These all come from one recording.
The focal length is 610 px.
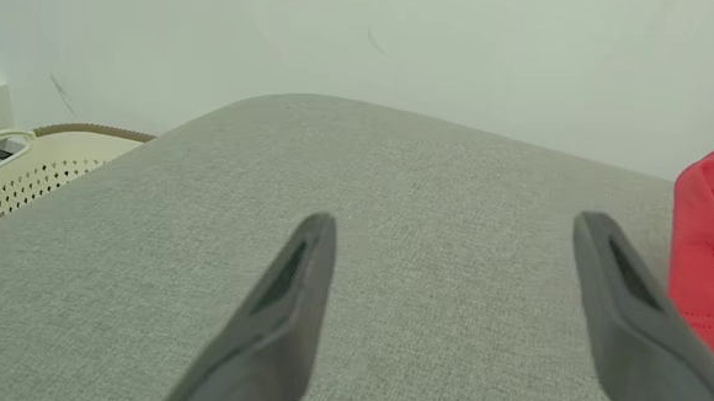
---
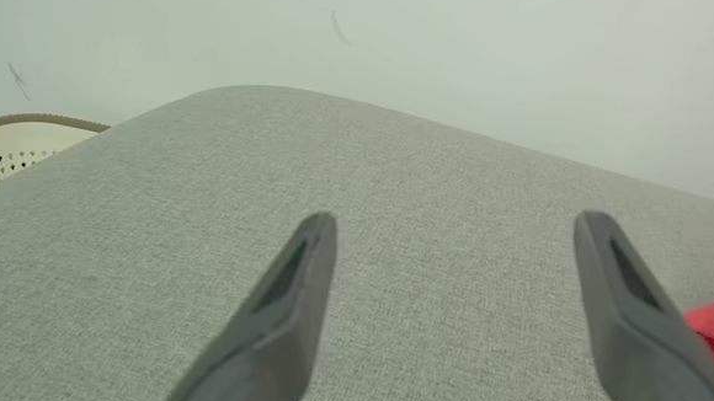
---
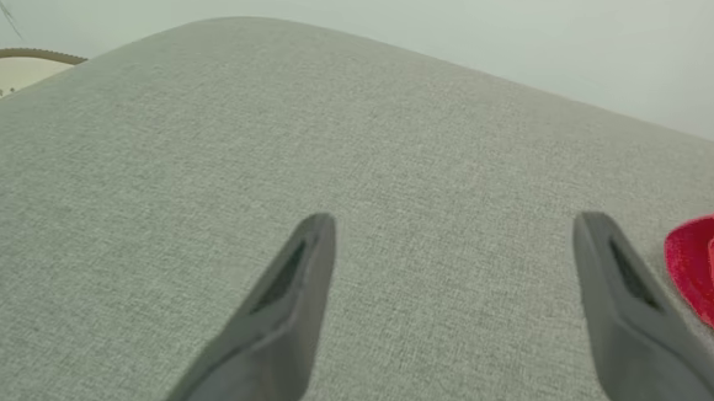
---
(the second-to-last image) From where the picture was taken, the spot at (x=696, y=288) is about 31.2 cm away.
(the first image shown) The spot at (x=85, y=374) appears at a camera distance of 25.8 cm.
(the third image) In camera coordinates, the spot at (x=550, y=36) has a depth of 57.9 cm.
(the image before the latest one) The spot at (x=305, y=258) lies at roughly 9.9 cm from the camera.
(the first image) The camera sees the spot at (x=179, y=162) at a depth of 41.3 cm.
